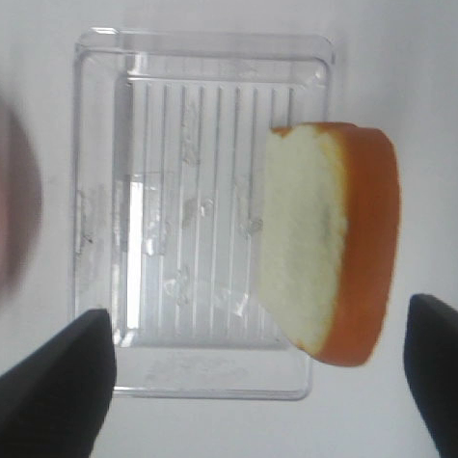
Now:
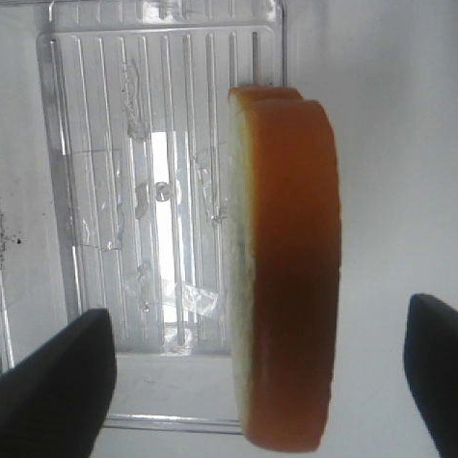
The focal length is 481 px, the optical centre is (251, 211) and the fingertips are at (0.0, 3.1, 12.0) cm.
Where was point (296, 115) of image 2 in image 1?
[369, 137]
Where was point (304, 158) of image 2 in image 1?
[379, 162]
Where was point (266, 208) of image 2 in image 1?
[356, 192]
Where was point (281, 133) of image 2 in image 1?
[362, 147]
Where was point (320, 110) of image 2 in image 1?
[380, 132]
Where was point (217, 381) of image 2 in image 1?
[243, 366]
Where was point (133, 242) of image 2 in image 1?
[176, 249]
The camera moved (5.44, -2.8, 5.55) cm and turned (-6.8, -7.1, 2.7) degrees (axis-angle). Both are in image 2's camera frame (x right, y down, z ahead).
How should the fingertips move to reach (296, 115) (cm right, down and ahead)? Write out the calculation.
In image 1: (369, 137)
Lens distortion: small
With the camera's turn undone = (369, 137) rotated by (6.8, 7.1, -2.7) degrees = (433, 66)
Parallax in x = 433 - 296 = 137 px
Pixels from centre = 433 - 251 = 182 px
Depth = (focal length · move right - pixels from centre · move ahead) / parallax = (481 · 5.44 - 182 · 5.55) / 137 = (2616.64 - 1010.1) / 137 = 1606.54 / 137 = 11.7 cm
Right of the camera = (x - centre x) · depth / focal length = (296 - 251) · 11.7 / 481 = 1.1 cm
Down from the camera = (y - centre y) · depth / focal length = (115 - 211) · 11.7 / 481 = -2.3 cm
Offset = (right, down, depth) - fingertips = (1.1, -2.3, 11.7) - (0.0, 3.1, 12.0) = (1.1, -5.4, -0.3) cm
Between the fingers? no
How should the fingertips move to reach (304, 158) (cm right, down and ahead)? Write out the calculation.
In image 1: (379, 162)
Lens distortion: small
With the camera's turn undone = (379, 162) rotated by (6.8, 7.1, -2.7) degrees = (445, 92)
Parallax in x = 445 - 304 = 141 px
Pixels from centre = 445 - 251 = 194 px
Depth = (focal length · move right - pixels from centre · move ahead) / parallax = (481 · 5.44 - 194 · 5.55) / 141 = (2616.64 - 1076.7) / 141 = 1539.94 / 141 = 10.9 cm
Right of the camera = (x - centre x) · depth / focal length = (304 - 251) · 10.9 / 481 = 1.2 cm
Down from the camera = (y - centre y) · depth / focal length = (158 - 211) · 10.9 / 481 = -1.2 cm
Offset = (right, down, depth) - fingertips = (1.2, -1.2, 10.9) - (0.0, 3.1, 12.0) = (1.2, -4.3, -1.1) cm
Between the fingers? no
